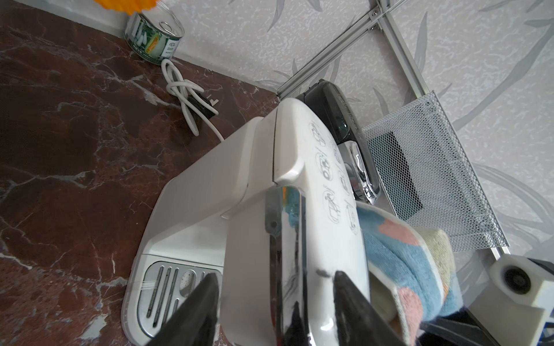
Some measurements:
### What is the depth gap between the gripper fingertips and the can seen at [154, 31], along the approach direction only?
30.6 centimeters

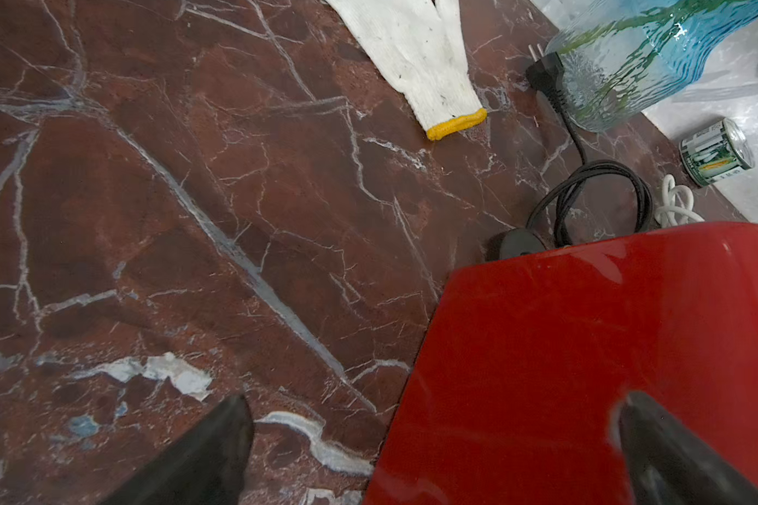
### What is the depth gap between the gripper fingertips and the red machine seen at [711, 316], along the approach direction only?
3.5 centimeters

